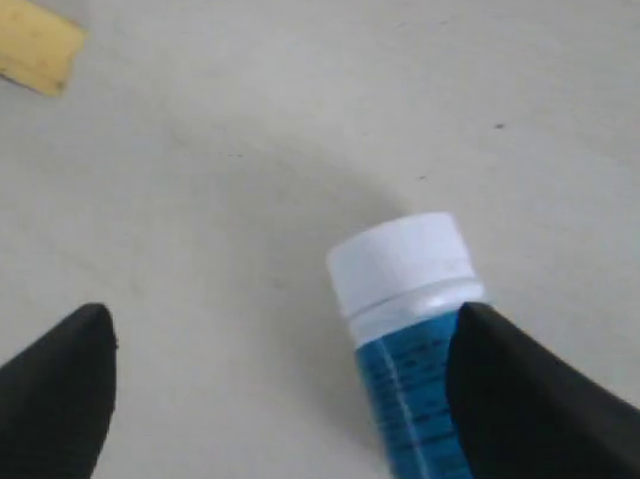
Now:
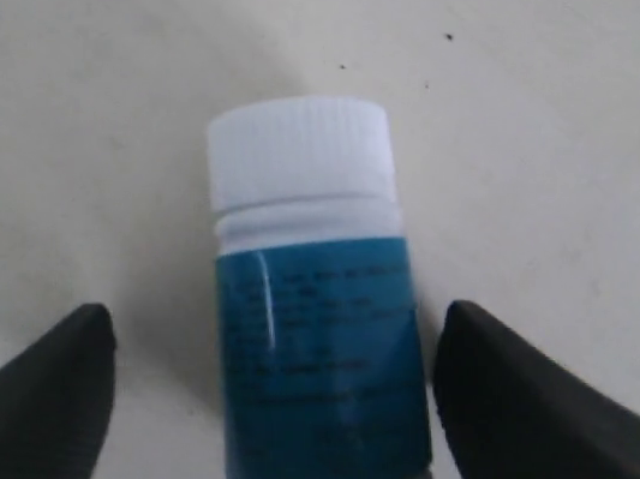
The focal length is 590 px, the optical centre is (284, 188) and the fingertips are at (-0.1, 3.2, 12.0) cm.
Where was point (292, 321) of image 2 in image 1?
[405, 387]
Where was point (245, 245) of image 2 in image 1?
[370, 337]
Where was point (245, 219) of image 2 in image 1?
[365, 318]
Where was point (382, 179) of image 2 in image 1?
[454, 264]
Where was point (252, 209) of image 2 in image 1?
[369, 310]
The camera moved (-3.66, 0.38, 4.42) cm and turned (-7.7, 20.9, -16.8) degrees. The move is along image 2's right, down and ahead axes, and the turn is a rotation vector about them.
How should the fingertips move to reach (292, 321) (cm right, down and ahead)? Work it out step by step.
In image 1: (405, 387)
Lens distortion: small
Without the rotation = (405, 387) rotated by (7.7, -20.9, 16.8) degrees = (140, 298)
Parallax in x = 140 - 292 = -152 px
Pixels from centre = 140 - 284 = -144 px
Depth = (focal length · move right - pixels from centre · move ahead) / parallax = (590 · (-3.66) - (-144) · 4.42) / (-152) = (-2159.4 - (-636.48)) / (-152) = -1522.92 / (-152) = 10.0 cm
Right of the camera = (x - centre x) · depth / focal length = (292 - 284) · 10.0 / 590 = 0.1 cm
Down from the camera = (y - centre y) · depth / focal length = (321 - 188) · 10.0 / 590 = 2.3 cm
Offset = (right, down, depth) - fingertips = (0.1, 2.3, 10.0) - (-0.1, 3.2, 12.0) = (0.2, -0.9, -2.0) cm
Between the fingers? maybe
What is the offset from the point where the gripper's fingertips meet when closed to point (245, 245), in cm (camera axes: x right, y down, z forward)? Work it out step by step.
In image 1: (370, 337)
Lens distortion: small
Without the rotation = (370, 337) rotated by (7.7, -20.9, 16.8) degrees = (120, 244)
Parallax in x = 120 - 245 = -125 px
Pixels from centre = 120 - 284 = -164 px
Depth = (focal length · move right - pixels from centre · move ahead) / parallax = (590 · (-3.66) - (-164) · 4.42) / (-125) = (-2159.4 - (-724.88)) / (-125) = -1434.52 / (-125) = 11.5 cm
Right of the camera = (x - centre x) · depth / focal length = (245 - 284) · 11.5 / 590 = -0.8 cm
Down from the camera = (y - centre y) · depth / focal length = (245 - 188) · 11.5 / 590 = 1.1 cm
Offset = (right, down, depth) - fingertips = (-0.8, 1.1, 11.5) - (-0.1, 3.2, 12.0) = (-0.7, -2.1, -0.5) cm
Between the fingers? no
